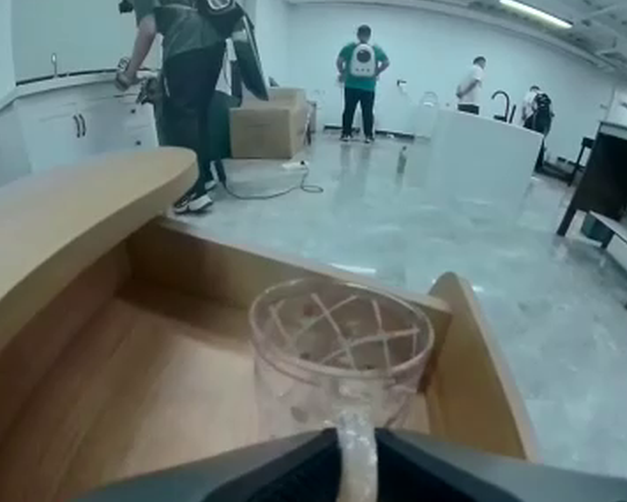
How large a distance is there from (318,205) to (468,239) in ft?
2.519

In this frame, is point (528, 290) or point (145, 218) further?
point (528, 290)

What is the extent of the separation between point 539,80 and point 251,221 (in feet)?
17.736

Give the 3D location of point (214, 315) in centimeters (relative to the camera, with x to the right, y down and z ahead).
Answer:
(-8.7, 5.4, 22.5)

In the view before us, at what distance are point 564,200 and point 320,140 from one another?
3075mm

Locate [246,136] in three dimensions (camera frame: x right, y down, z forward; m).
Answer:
(-0.615, -1.035, 2.406)

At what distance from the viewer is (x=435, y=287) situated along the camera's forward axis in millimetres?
251

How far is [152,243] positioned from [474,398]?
0.923ft

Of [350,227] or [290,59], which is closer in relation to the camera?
[350,227]

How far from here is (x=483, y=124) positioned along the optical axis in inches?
58.09

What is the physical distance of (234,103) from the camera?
94.41 inches

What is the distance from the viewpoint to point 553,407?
1.316 feet

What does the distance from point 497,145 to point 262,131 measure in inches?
74.57

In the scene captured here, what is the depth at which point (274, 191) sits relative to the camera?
63.46 inches

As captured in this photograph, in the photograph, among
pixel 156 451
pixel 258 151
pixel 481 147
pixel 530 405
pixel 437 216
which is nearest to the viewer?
pixel 156 451

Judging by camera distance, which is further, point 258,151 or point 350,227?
point 258,151

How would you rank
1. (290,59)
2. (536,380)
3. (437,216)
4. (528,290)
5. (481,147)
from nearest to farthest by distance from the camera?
(536,380) → (528,290) → (437,216) → (481,147) → (290,59)

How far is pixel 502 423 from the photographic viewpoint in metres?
0.105

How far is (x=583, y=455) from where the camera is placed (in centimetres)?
28.5

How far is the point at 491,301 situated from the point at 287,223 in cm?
88.4

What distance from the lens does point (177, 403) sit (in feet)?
0.493

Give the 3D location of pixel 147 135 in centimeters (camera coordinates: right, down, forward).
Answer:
(-115.9, -82.8, 173.8)

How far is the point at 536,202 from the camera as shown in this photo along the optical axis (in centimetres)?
187.6
